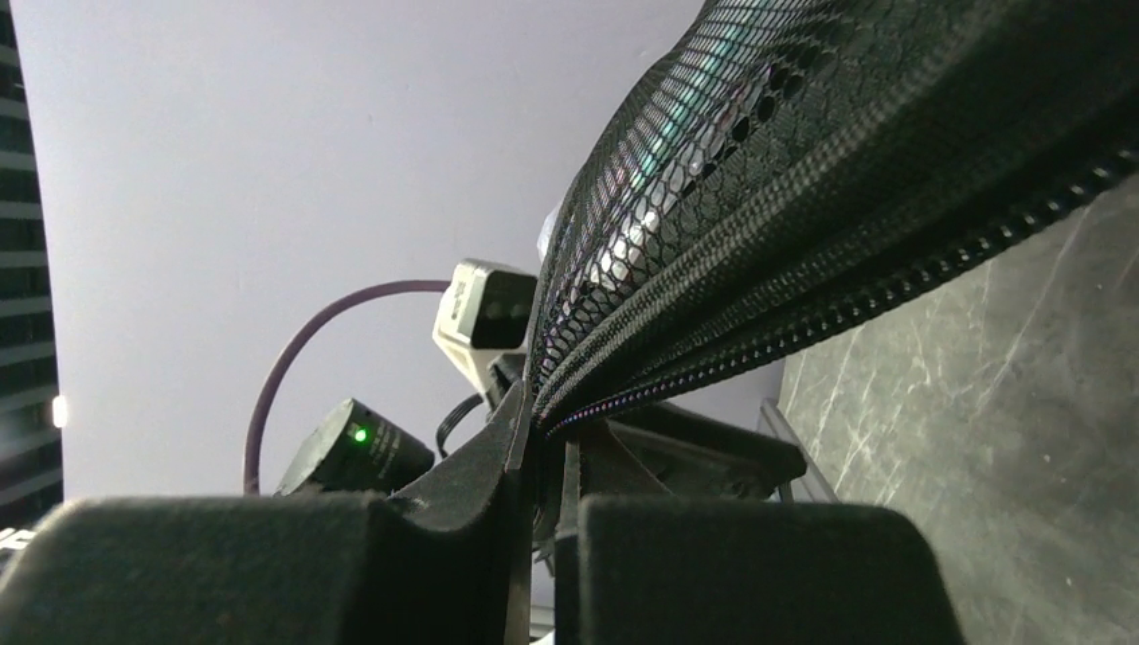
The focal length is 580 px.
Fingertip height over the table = 0.187 m
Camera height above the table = 0.174 m
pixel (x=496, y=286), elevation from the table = 0.235 m
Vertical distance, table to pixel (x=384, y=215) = 0.434 m
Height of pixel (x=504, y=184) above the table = 0.304 m
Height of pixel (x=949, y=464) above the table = 0.000 m
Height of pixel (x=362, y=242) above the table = 0.459 m
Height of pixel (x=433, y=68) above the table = 0.385 m
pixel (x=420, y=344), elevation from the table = 0.391 m
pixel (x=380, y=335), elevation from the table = 0.438 m
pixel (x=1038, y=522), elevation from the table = 0.000 m
